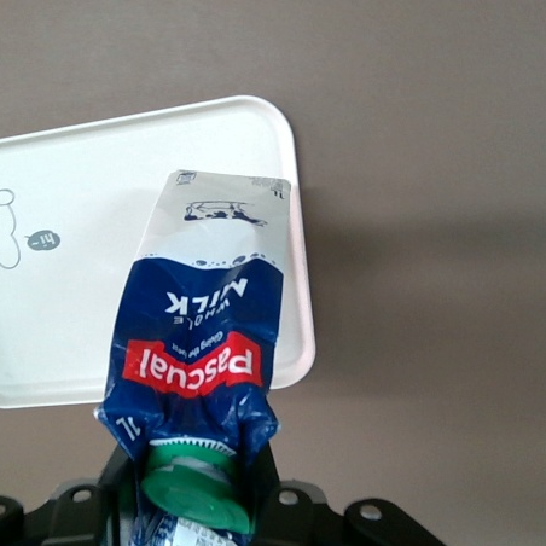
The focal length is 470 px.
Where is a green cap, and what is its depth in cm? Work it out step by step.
Position in the image: (193, 481)
Edge pixels: (191, 520), (215, 450)
Apparent size = √((215 - 191)² + (520 - 450)²) = 74 px
Actual size ≈ 2.1 cm
Distance from the camera = focal length · actual size / apparent size = 470 · 2.1 / 74 = 13.3 cm
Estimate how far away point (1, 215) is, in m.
0.373
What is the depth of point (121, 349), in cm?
13.8
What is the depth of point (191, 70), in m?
0.322
